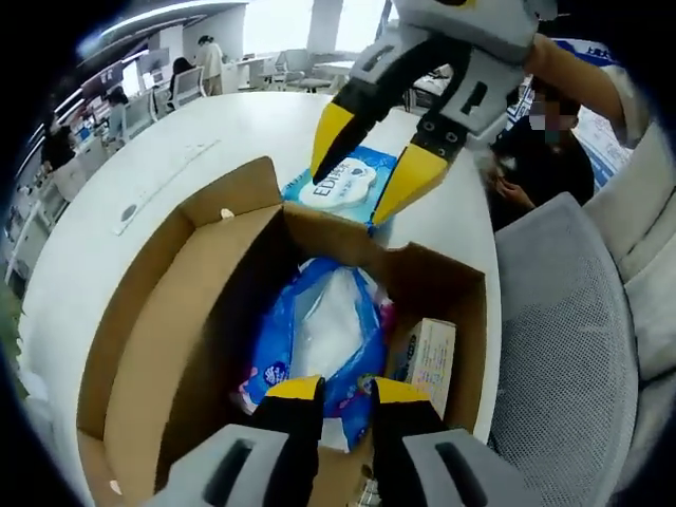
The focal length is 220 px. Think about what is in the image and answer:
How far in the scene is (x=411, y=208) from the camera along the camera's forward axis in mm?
294

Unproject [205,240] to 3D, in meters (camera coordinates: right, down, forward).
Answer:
(-0.130, -0.032, 0.171)

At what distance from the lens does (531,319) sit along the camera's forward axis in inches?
8.32

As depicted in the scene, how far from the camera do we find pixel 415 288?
0.171 meters

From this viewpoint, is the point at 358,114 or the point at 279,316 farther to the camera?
the point at 279,316

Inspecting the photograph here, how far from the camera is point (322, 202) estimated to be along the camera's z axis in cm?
22.3

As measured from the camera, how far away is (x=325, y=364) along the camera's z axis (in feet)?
0.421

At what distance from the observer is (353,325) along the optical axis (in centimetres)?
14.3

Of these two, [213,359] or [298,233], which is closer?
[213,359]

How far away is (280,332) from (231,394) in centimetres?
5.8

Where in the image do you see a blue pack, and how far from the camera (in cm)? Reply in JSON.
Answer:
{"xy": [317, 338], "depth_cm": 13.9}

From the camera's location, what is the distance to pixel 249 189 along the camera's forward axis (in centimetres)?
15.1

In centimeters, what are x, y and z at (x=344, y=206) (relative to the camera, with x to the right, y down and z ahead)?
(-0.3, -7.1, 22.2)

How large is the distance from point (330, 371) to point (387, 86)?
16.8 cm

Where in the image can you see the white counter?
(115, 212)

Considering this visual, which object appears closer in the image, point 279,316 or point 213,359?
point 213,359

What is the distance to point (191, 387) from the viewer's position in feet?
0.285

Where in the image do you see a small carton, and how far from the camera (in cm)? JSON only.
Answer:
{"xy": [432, 359], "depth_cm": 12.8}

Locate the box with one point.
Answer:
(160,349)

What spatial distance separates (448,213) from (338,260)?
0.736 ft

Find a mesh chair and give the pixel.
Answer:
(560,349)

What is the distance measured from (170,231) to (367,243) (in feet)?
0.697
